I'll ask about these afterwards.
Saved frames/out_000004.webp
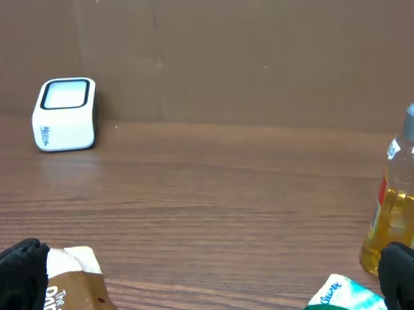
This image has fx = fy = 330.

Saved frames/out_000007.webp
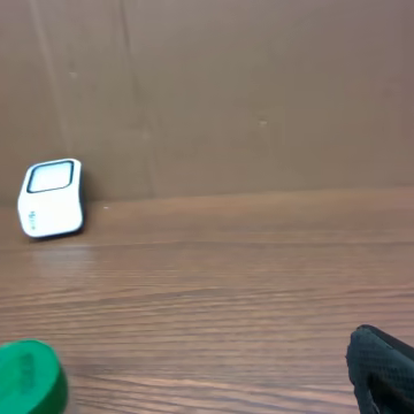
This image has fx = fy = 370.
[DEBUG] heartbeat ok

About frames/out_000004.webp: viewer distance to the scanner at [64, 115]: 51 cm
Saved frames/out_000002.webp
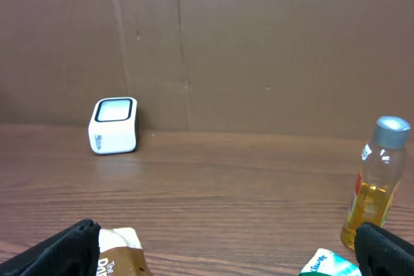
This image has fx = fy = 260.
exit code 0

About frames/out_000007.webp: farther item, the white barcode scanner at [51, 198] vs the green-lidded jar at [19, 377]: The white barcode scanner
